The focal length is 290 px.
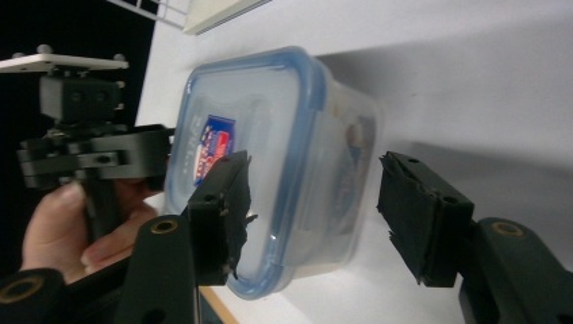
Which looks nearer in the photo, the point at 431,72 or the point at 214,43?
the point at 431,72

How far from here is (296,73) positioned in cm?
9.9

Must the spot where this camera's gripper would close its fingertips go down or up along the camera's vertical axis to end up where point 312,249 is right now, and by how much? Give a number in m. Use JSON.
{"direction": "down", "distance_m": 0.027}

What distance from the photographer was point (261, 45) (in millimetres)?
220

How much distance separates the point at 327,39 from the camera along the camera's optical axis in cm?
16.5

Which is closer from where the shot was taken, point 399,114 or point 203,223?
point 203,223

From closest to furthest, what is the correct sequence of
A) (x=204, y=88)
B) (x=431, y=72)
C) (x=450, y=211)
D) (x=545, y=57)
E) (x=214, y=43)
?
1. (x=450, y=211)
2. (x=545, y=57)
3. (x=431, y=72)
4. (x=204, y=88)
5. (x=214, y=43)

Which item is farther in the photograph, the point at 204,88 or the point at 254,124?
the point at 204,88

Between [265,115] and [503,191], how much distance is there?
8.3cm

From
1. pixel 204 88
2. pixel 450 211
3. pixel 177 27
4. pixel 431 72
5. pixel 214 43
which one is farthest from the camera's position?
pixel 177 27

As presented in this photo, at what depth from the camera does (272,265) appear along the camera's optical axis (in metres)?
0.098

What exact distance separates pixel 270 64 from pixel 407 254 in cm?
8.0

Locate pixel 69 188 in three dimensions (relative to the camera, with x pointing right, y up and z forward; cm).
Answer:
(-13.8, -1.7, 18.6)

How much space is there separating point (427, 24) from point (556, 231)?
8.6cm

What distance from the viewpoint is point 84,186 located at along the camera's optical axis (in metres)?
0.188

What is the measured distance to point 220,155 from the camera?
0.133 m

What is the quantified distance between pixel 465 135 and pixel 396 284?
0.062 meters

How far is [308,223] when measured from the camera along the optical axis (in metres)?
0.104

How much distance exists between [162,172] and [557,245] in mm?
165

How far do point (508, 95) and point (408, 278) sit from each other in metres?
0.073

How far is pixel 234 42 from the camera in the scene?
258 millimetres

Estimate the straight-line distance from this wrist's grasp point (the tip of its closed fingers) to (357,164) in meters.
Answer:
0.029

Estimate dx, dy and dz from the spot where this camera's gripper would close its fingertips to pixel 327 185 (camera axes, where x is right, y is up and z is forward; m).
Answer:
(0.007, -0.002, -0.003)

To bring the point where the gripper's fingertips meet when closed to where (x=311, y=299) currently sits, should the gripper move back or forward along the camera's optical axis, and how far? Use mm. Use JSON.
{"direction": "forward", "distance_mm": 37}

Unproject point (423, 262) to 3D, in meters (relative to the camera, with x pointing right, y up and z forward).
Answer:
(0.035, -0.026, 0.074)

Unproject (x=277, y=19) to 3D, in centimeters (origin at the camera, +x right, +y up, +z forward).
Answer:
(-0.6, 10.1, 20.8)

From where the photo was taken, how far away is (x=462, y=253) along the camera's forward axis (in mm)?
68
